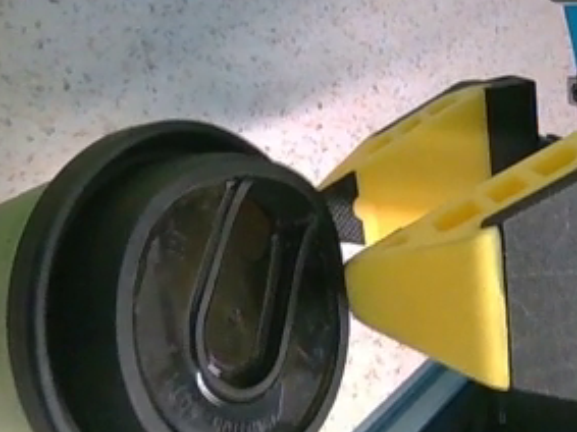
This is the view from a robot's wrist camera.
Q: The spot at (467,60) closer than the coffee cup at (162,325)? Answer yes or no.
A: No
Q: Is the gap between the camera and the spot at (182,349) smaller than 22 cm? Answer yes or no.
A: Yes
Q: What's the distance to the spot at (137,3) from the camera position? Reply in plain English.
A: The distance between the lens and the spot at (137,3) is 31.5 cm.
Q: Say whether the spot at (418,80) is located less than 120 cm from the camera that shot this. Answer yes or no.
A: Yes
